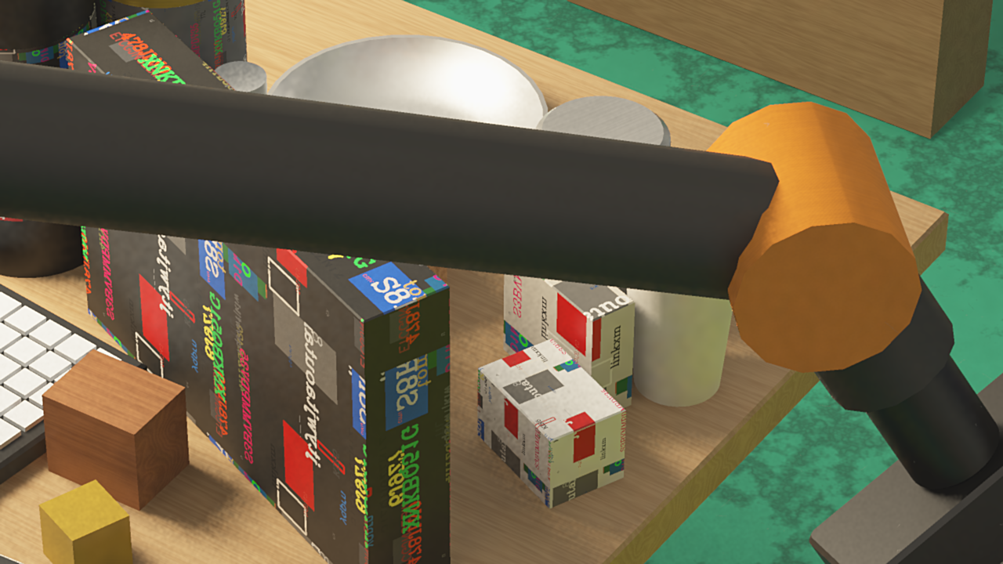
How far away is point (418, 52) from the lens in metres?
2.198

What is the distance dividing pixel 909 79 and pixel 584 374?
1.541m

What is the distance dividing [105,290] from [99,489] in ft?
0.543

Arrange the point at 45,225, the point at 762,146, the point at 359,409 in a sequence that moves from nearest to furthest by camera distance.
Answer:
the point at 762,146 → the point at 359,409 → the point at 45,225

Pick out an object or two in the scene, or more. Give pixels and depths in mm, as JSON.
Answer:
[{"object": "block", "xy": [116, 428], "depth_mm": 1883}]

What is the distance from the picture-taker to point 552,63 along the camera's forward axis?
7.323 feet

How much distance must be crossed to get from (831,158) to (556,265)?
0.116 m

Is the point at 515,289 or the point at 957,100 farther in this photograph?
the point at 957,100

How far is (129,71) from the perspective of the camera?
6.234 ft

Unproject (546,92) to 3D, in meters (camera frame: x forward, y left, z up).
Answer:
(2.209, -0.027, 0.114)

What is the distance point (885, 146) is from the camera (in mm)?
3431

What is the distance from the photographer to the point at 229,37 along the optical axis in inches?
80.13

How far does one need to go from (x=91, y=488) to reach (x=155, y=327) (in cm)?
12.2

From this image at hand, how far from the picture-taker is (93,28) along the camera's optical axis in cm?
200.4

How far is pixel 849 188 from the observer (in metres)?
1.375

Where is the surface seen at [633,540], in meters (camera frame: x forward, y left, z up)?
(1.900, -0.068, -0.134)

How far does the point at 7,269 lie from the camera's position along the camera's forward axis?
2.060 metres

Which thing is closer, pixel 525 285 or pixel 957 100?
pixel 525 285
